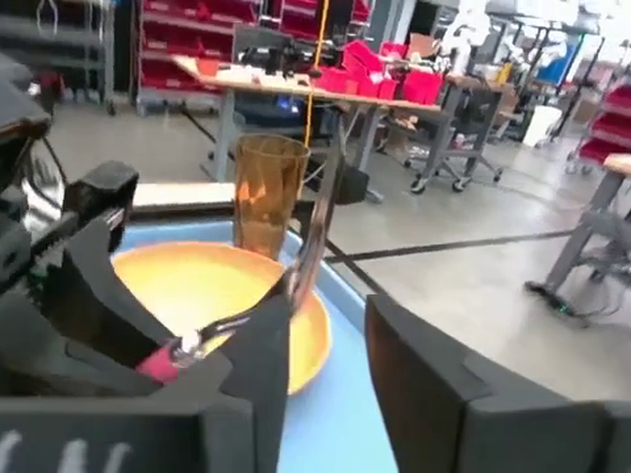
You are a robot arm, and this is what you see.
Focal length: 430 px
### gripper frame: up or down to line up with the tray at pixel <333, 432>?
down

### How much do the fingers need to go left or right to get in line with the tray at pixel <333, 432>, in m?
right 0.030 meters

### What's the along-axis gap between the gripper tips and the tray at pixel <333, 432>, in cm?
17.7 centimeters

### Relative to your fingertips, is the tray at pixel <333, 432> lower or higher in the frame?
lower

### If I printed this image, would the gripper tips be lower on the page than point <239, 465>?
no

